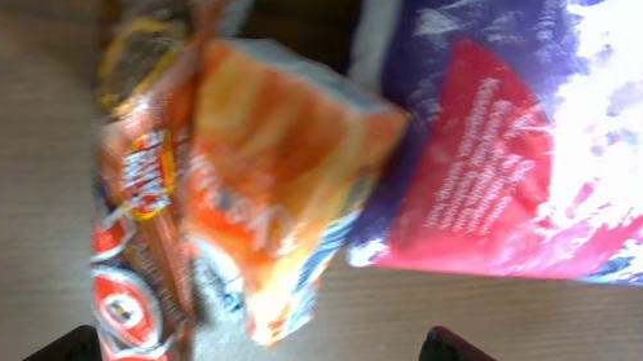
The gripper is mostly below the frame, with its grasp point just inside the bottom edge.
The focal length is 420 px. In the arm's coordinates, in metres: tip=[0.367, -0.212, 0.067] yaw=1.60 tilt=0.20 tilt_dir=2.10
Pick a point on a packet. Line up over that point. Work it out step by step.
Packet: at (298, 136)
Where the gripper would land: (242, 302)
Offset right in the image ≈ 0.011 m
Offset up in the image ≈ 0.047 m
Image right, in the arm's axes = (cos(yaw), sin(yaw)) = (cos(1.60), sin(1.60)) = (-0.029, 1.000)
Image up, in the arm's axes = (-sin(yaw), cos(yaw)) = (-1.000, -0.029)
Move = offset right × image right + offset up × image up = 0.011 × (-0.029, 1.000) + 0.047 × (-1.000, -0.029) = (-0.047, 0.010) m
Goal = tip + move = (0.367, -0.212) + (-0.047, 0.010) = (0.320, -0.202) m
Length of the move = √((-0.047)² + 0.010²) = 0.048 m
Lined up already (within 0.02 m)? 0.048 ≥ 0.02, so no
